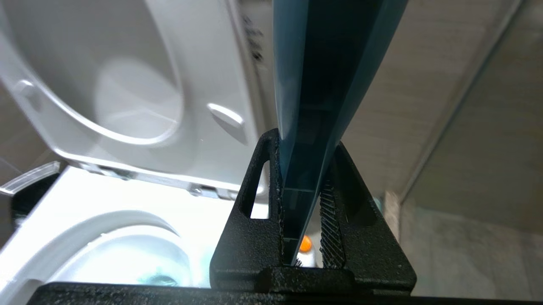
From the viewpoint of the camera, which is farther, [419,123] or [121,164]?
[419,123]

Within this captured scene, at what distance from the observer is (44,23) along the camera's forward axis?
331 mm

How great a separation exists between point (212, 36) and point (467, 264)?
2.888 feet

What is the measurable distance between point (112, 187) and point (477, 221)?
3.251 feet

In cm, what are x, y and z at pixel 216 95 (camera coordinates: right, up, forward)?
(-6.3, 6.5, 30.4)

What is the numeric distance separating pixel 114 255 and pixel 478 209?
0.937 metres

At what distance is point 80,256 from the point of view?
1.608 ft

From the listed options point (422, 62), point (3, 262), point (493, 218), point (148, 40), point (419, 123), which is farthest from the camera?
point (493, 218)

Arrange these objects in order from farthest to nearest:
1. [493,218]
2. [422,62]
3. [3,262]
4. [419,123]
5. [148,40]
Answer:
[493,218], [419,123], [422,62], [3,262], [148,40]

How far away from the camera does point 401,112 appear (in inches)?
24.67

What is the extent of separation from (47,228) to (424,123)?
77.4 cm

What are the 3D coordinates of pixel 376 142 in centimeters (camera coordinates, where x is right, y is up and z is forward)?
(27.2, 3.0, 72.3)

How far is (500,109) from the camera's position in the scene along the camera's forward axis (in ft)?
1.696

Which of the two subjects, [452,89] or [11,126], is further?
[11,126]

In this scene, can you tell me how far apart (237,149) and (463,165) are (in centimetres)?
59.7

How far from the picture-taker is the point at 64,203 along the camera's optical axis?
1.574 ft

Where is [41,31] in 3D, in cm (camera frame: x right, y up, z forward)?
(-29.0, 15.2, 33.7)

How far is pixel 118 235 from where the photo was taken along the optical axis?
52.1cm

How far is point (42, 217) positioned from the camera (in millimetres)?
464

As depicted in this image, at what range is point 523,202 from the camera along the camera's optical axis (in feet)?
2.341

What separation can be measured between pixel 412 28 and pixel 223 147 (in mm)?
394

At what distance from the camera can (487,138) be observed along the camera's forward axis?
581mm
